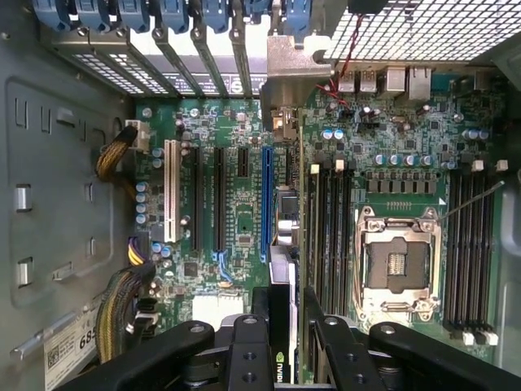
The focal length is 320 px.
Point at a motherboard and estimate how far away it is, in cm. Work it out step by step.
Location: (389, 164)
Edges: (137, 201), (498, 219)
Span in the image = √((498 - 137)² + (219 - 201)²) = 361 px
Physical span ≈ 31.4 cm
Distance from the camera = focal length × physical span / span in the image = 320 × 31.4 / 361 = 27.8 cm
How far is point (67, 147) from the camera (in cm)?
19.6
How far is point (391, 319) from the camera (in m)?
0.28
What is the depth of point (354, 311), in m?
0.28
